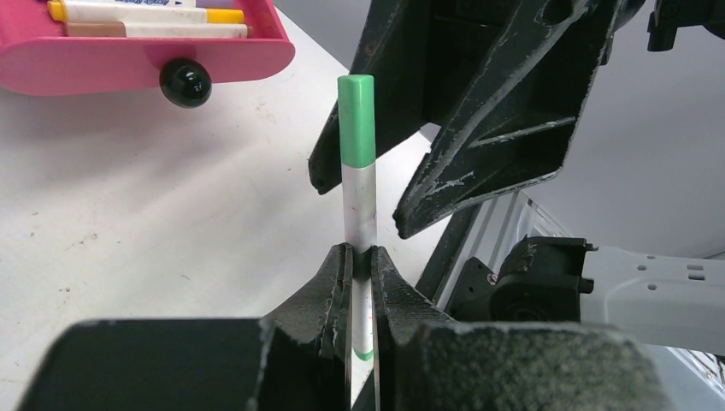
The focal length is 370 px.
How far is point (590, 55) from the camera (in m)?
0.13
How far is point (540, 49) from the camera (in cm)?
11.5
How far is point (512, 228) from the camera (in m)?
0.54
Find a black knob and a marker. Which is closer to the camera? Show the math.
Black knob: pixel (185, 79), depth ≈ 22.8 cm
Marker: pixel (356, 92), depth ≈ 11.6 cm
Depths: 11.6 < 22.8
Closer to the camera: marker
